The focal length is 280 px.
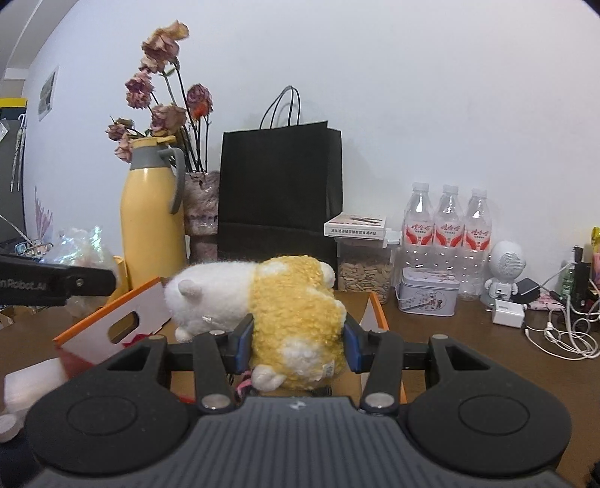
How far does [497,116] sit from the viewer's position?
0.425 m

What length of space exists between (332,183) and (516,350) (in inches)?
16.80

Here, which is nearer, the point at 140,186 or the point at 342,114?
the point at 140,186

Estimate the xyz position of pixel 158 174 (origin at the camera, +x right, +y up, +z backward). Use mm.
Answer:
(-271, 147, -479)

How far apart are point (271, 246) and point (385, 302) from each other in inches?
9.64

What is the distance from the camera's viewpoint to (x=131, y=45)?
0.737m

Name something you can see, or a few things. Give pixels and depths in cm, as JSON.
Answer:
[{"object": "seed jar", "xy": [366, 270], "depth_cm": 48.4}, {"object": "tin", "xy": [428, 297], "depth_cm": 43.5}, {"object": "bag", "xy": [79, 244], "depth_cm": 15.0}]

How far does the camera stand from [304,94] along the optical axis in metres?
0.570

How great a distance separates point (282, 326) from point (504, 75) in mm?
668

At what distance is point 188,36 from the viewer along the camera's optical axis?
63.6 centimetres

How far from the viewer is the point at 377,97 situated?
51.6 centimetres

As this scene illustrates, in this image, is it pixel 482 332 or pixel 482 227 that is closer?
pixel 482 332

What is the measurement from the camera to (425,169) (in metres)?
0.515

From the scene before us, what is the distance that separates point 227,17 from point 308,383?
897mm

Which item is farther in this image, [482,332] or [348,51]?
[348,51]

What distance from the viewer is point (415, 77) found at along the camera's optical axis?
0.474 m

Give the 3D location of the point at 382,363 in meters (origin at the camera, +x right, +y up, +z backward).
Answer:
(0.024, -0.032, -0.074)

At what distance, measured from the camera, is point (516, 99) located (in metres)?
0.395
